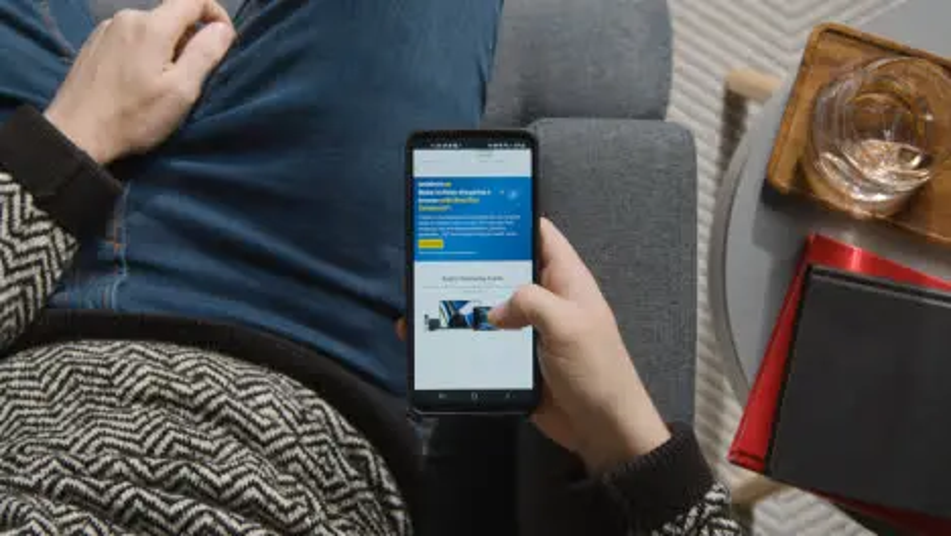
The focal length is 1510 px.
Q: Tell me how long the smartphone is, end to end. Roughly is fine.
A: 0.16 m.
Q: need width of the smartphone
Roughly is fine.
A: 0.07 m.
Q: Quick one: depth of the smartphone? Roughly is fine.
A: 0.84 m.
